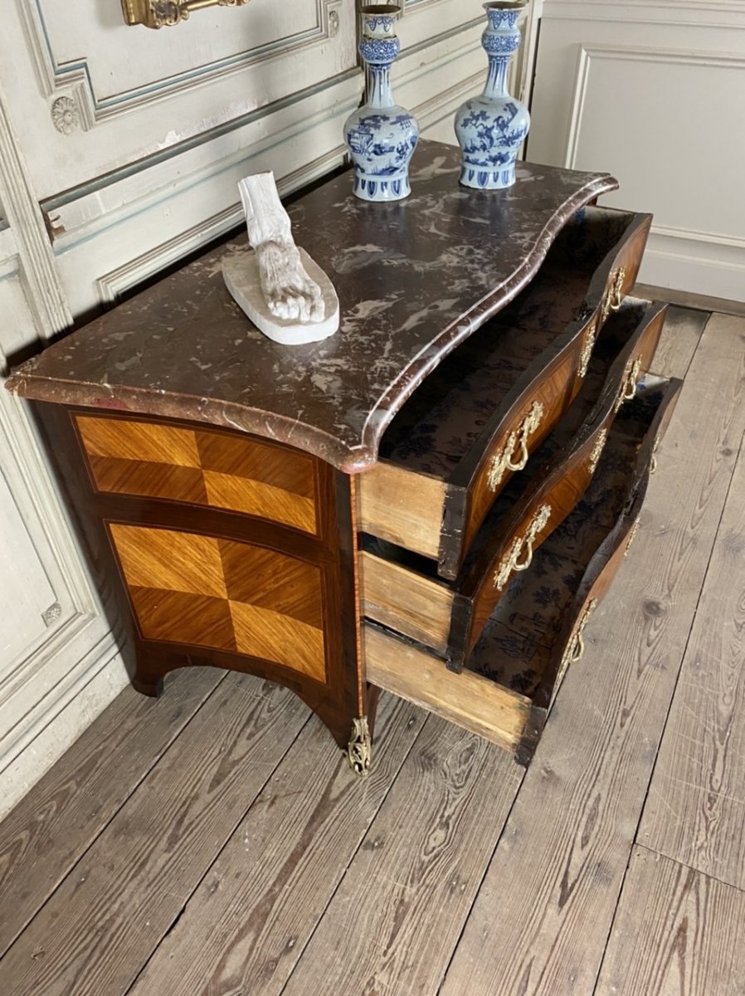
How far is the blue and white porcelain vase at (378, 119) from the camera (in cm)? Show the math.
Edges: (381, 4), (381, 202)
Physical size: about 29.7 cm
Apparent size = 202 - 4 = 198 px
Focal length: about 770 px
Depth = focal length * physical size / apparent size = 770 * 29.7 / 198 = 115.5 cm
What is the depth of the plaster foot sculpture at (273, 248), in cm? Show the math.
Edges: (240, 180), (326, 339)
Physical size: about 22.1 cm
Apparent size = sqrt((326 - 240)^2 + (339 - 180)^2) = 181 px
Depth = focal length * physical size / apparent size = 770 * 22.1 / 181 = 94.0 cm
